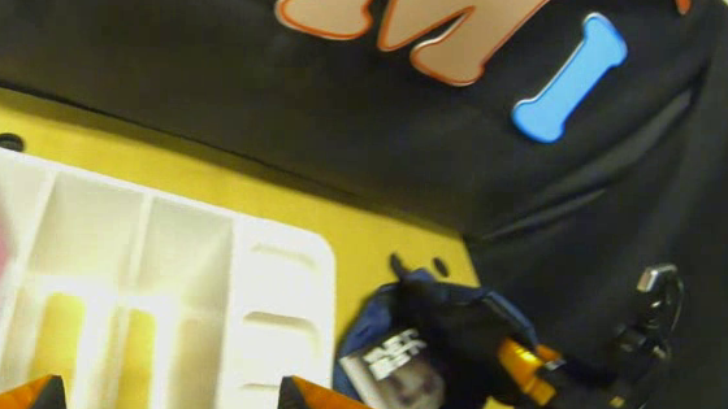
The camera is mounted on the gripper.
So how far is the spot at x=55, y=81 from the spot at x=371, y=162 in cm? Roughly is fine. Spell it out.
Forty-nine centimetres
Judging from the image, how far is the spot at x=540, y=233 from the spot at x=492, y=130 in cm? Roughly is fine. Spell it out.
Thirty-one centimetres
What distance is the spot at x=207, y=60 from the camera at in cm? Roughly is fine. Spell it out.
Forty-four centimetres
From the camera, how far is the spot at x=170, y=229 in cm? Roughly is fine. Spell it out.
Thirty-three centimetres
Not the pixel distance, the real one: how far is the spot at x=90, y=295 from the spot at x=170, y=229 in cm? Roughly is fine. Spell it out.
Fifteen centimetres
